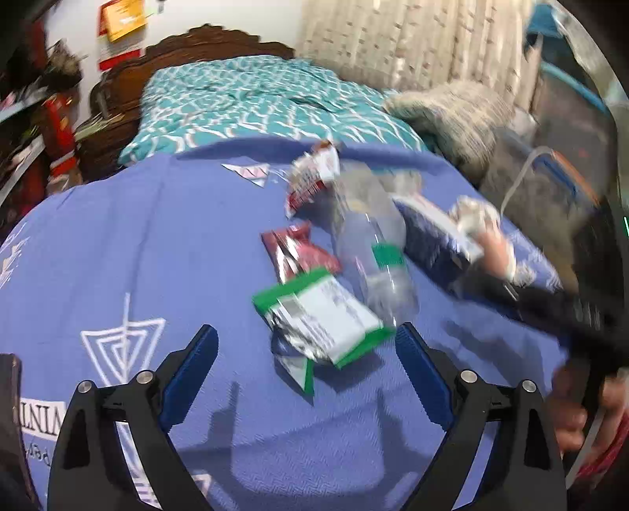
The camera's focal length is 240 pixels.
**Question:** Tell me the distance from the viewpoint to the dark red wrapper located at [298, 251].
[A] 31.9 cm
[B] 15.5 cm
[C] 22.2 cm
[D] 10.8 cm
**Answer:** C

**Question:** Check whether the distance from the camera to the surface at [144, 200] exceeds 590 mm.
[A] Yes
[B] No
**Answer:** B

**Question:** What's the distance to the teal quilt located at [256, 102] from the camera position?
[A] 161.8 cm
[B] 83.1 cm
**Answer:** B

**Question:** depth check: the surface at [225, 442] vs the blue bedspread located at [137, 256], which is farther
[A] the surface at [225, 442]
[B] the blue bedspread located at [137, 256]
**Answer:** B

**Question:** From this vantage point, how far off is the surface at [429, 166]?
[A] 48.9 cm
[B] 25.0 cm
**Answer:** A

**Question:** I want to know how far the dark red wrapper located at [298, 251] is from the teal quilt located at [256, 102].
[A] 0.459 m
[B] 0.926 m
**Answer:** B

